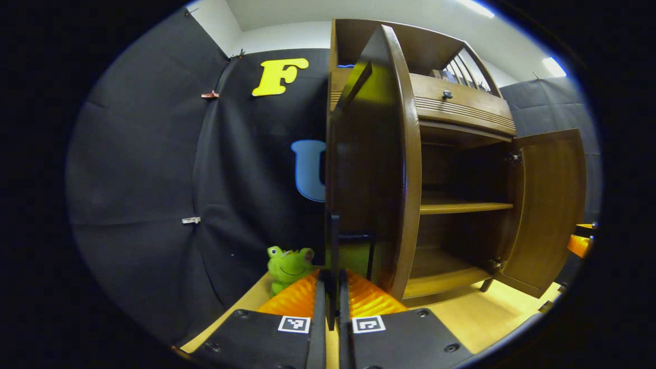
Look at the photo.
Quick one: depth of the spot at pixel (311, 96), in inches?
32.3 inches, roughly.
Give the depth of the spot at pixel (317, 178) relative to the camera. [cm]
It's 83.0 centimetres away.
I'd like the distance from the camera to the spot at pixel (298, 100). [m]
Somewhere near 0.815 metres.
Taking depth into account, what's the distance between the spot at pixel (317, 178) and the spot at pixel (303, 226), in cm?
Looks like 27.7 centimetres.
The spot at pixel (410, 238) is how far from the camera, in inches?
4.1 inches.
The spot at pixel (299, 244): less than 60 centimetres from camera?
Nope
